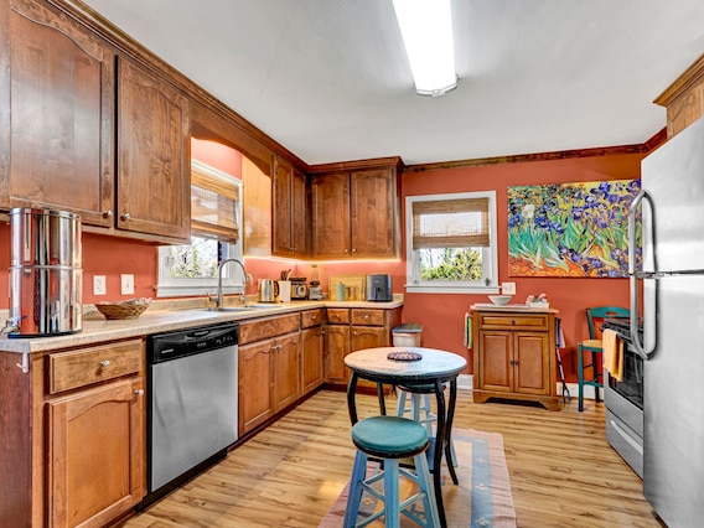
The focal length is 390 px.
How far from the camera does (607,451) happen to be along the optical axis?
2662 millimetres

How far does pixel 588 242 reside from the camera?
3.96 m

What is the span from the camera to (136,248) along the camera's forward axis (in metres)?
2.60

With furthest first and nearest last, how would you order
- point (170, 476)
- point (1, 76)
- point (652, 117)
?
point (652, 117), point (170, 476), point (1, 76)

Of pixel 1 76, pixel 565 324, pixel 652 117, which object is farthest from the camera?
pixel 565 324

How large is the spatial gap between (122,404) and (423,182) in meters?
3.71

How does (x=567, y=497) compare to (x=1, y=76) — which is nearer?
(x=1, y=76)

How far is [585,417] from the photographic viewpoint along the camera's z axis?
132 inches

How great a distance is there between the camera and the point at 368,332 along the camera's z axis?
3964 millimetres

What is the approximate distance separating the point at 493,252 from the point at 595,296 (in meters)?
1.06

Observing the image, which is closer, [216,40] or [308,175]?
[216,40]

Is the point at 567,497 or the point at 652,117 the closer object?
the point at 567,497

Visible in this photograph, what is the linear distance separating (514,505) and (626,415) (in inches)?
39.9

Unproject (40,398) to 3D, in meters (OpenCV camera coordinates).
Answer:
(-1.17, 0.51, 1.44)

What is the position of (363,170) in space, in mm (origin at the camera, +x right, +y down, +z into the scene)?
(132, -1064, 4408)

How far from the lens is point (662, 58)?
2.36m

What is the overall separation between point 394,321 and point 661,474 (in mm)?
2612

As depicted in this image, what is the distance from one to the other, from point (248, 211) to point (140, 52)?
5.69 ft

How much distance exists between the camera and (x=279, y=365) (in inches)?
126

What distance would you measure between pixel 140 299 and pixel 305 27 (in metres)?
1.85

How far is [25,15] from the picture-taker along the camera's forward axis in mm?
1663

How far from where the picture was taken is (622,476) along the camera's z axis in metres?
2.33

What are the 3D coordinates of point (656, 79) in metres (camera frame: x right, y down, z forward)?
(2.03, -1.23, 2.61)
